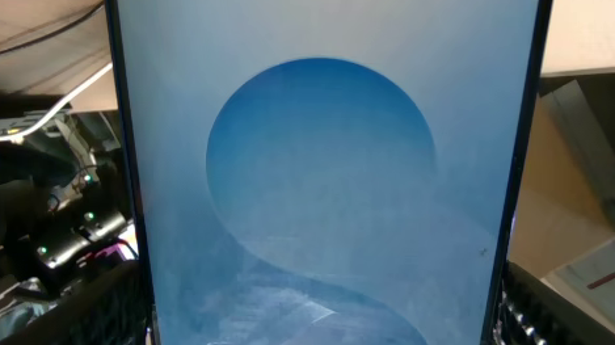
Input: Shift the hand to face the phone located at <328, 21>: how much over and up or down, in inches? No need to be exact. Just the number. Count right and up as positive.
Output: [0, 2]
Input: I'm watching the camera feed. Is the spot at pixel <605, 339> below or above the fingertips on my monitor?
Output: below
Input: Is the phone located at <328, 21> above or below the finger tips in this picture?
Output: above
